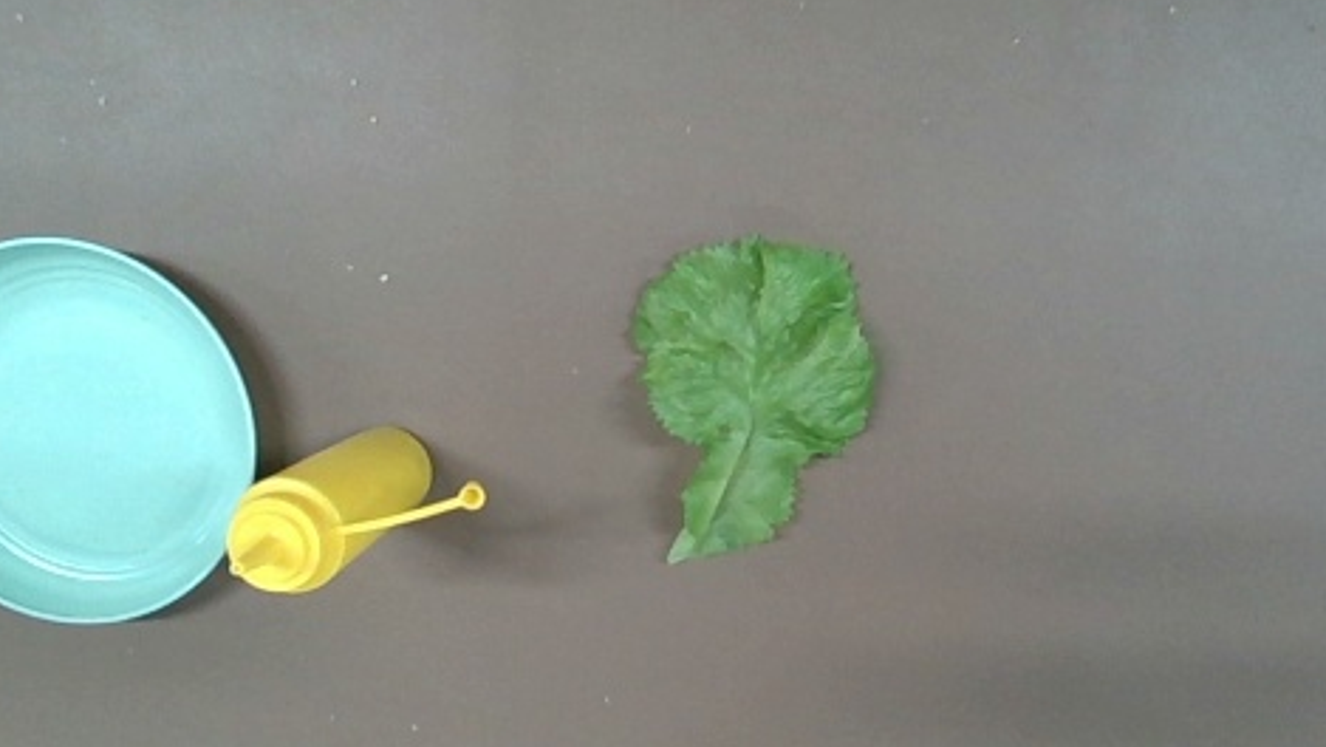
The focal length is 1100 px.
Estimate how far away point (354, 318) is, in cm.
55.8
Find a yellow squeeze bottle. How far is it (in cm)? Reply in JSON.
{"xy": [312, 516], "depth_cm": 42.8}
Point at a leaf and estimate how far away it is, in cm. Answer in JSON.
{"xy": [756, 360], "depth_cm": 53.7}
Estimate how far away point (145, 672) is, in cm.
60.1
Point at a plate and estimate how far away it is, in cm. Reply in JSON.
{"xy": [66, 439], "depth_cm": 57.3}
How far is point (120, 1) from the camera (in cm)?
53.5
